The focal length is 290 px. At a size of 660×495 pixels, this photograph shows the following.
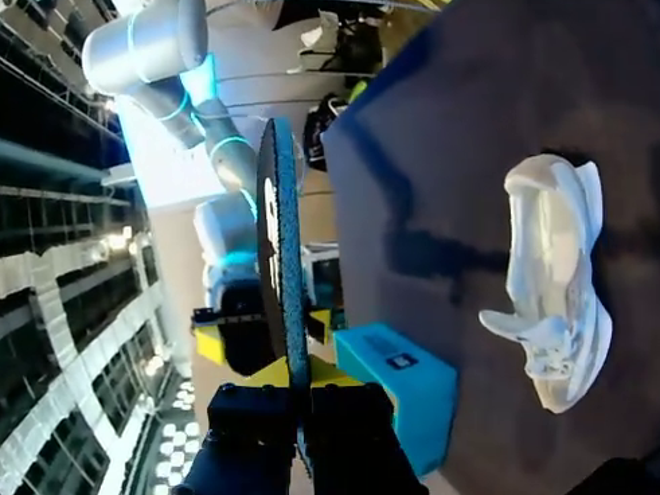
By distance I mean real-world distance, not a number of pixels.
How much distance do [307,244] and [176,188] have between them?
3.833 feet

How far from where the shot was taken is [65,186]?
11.843 feet

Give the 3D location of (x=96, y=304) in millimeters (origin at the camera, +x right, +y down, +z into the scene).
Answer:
(-4682, 1179, 4229)

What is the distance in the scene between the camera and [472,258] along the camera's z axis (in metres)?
0.427

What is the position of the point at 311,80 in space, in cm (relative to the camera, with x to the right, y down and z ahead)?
(-12.4, -135.8, 202.3)

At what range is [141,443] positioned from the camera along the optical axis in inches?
161.98

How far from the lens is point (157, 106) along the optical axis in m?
0.395

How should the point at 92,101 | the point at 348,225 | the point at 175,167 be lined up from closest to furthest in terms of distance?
the point at 348,225
the point at 175,167
the point at 92,101

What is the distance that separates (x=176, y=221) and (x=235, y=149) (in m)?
1.914

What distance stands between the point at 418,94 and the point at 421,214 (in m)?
0.237

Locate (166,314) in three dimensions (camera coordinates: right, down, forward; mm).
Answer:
(-4013, 1666, 6052)

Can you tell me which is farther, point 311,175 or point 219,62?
point 311,175

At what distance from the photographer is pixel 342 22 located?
162.7 centimetres

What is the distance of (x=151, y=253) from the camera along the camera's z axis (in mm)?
5879

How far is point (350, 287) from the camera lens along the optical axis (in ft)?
3.371

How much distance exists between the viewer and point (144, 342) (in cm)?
566.2

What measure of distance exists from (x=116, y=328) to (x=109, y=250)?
1783mm

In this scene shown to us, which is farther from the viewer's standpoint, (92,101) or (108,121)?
(108,121)

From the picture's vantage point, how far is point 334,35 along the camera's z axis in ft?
5.304

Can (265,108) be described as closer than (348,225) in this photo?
No

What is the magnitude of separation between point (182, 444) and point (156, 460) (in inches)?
30.18

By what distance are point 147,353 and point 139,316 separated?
1009mm

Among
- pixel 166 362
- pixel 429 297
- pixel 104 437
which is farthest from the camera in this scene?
pixel 166 362
